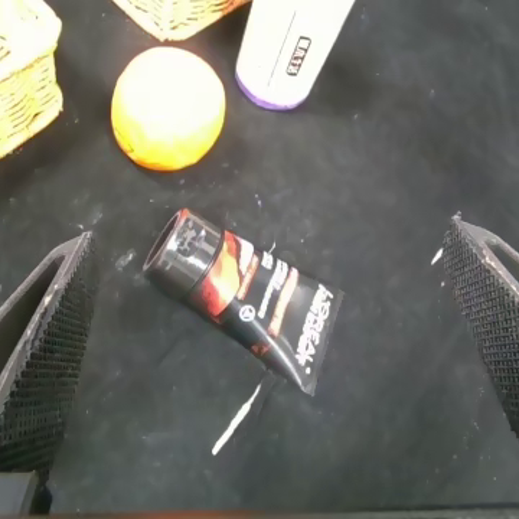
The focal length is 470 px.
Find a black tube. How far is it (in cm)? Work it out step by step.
Pixel: (268, 304)
Endpoints: (226, 331), (269, 252)
Size in the image = √((269 - 226)² + (331 - 252)²) = 90 px
Actual size ≈ 5.4 cm
Distance = focal length · actual size / size in the image = 470 · 5.4 / 90 = 28.2 cm
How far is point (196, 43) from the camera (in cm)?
38.4
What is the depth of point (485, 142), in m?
0.429
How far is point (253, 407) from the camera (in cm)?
27.8
